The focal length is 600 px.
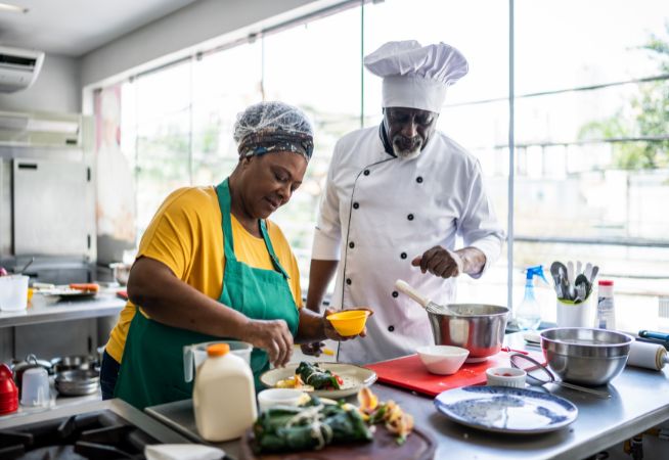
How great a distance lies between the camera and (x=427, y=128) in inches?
88.2

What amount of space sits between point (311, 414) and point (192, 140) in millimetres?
4452

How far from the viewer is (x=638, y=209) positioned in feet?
9.61

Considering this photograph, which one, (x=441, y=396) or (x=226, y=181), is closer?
(x=441, y=396)

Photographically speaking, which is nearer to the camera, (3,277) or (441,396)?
(441,396)

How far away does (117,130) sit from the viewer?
6.53 m

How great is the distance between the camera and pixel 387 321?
2270 mm

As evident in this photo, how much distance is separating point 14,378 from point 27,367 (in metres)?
0.09

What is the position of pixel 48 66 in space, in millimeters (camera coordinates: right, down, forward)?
(-3124, -1783, 6562)

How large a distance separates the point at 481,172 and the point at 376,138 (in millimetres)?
439

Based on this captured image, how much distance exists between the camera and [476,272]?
2.16m

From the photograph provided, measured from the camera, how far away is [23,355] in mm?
4258

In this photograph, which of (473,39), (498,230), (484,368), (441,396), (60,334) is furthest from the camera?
(60,334)

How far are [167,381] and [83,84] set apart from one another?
599 cm

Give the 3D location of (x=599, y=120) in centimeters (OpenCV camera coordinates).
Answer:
(137, -57, 309)

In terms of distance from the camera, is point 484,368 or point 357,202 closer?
point 484,368

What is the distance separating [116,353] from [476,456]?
1.11m

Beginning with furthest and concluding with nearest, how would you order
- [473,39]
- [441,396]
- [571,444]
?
[473,39]
[441,396]
[571,444]

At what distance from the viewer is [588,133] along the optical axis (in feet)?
10.8

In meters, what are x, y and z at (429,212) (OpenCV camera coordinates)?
(0.36, -0.07, 2.25)

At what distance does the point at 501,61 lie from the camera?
2.99m

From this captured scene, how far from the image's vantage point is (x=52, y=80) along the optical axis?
6625 mm

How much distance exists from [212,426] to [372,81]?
2.81 meters
